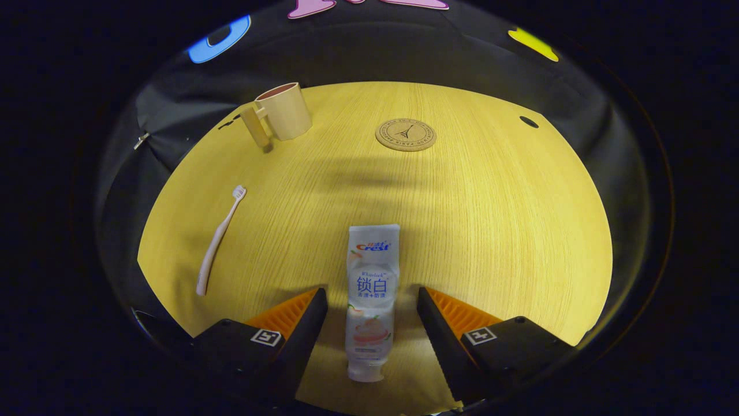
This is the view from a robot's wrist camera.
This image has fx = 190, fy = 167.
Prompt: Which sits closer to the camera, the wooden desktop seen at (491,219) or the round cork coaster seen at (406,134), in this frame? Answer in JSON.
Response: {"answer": "wooden desktop"}

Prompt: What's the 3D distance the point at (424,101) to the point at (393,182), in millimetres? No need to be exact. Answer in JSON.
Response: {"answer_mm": 276}

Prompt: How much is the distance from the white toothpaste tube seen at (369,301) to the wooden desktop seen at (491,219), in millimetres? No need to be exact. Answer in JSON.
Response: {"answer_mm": 159}

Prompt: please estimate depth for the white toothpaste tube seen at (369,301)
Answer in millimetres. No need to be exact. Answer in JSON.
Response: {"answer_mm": 135}

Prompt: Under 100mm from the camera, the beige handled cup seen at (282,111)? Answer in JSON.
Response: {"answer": false}

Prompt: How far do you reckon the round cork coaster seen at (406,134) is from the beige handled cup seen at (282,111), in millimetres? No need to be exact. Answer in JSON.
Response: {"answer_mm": 204}

